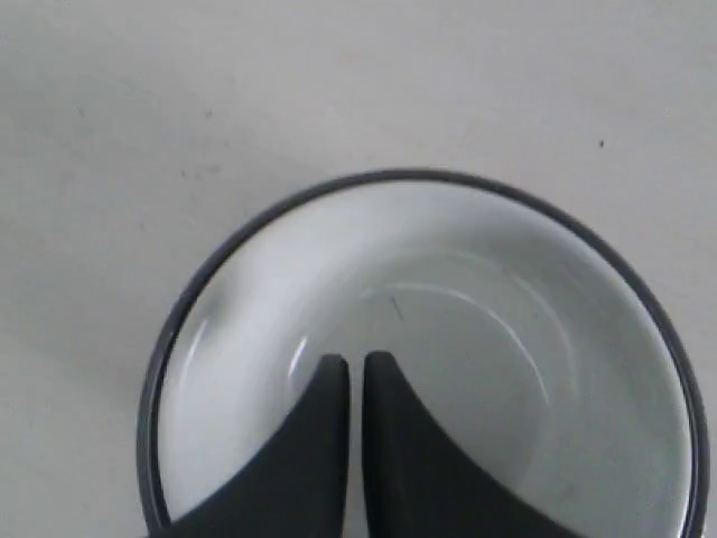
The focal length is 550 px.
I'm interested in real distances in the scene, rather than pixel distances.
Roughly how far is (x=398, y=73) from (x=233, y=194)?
0.09 m

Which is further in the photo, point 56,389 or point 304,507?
point 56,389

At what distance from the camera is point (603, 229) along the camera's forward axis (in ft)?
0.72

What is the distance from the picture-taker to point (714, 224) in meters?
0.21

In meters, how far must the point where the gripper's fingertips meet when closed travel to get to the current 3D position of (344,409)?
0.03

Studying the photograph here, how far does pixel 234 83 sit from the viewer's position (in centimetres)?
26.2

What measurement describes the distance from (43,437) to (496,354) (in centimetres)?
19.3

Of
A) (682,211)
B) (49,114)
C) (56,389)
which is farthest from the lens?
(49,114)

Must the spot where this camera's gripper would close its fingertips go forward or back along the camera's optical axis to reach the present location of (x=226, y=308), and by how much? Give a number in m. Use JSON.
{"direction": "forward", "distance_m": 0.035}

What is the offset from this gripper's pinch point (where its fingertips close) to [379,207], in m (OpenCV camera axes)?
(0.007, -0.043, 0.034)

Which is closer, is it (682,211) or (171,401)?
(171,401)

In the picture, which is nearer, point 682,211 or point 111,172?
point 682,211

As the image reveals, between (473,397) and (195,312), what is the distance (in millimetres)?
91

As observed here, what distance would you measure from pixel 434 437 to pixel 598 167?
0.18 m

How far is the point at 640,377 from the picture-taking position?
0.441 ft

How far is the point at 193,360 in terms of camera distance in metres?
0.15

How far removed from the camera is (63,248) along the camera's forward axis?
0.26 m

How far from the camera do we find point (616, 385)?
141 mm

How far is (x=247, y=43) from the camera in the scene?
0.873 ft

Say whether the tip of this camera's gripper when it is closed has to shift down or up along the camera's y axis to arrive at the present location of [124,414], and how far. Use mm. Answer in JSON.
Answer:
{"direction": "down", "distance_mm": 38}

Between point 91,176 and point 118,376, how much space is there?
9.4 cm

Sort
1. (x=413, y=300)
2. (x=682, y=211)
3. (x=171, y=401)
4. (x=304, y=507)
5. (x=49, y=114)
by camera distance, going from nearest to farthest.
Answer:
(x=304, y=507), (x=171, y=401), (x=413, y=300), (x=682, y=211), (x=49, y=114)

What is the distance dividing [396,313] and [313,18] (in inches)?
6.16

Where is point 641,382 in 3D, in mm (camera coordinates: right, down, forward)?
(69, 33, 134)

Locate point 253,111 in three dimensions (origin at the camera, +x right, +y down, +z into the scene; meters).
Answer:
(-0.048, -0.063, 0.257)

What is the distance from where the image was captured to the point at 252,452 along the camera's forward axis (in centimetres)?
16.6

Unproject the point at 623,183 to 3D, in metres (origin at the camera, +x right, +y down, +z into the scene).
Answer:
(0.107, -0.025, 0.223)
